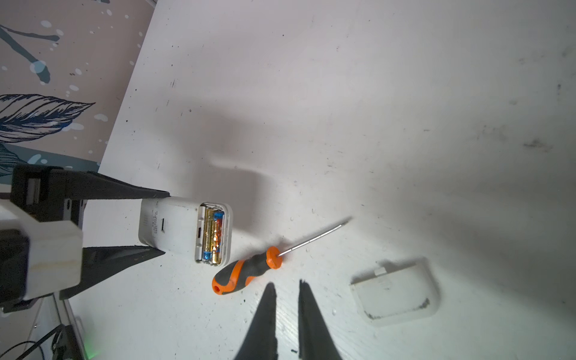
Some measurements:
The vector from the loose white battery cover @ (396, 289) to the point at (107, 338) has a length of 45.9 centimeters.
The depth of the orange-and-black screwdriver @ (243, 272) is 19.3 centimeters.
Between the remote @ (174, 227) and the loose white battery cover @ (396, 289), the one that lies farther from the camera is the remote.
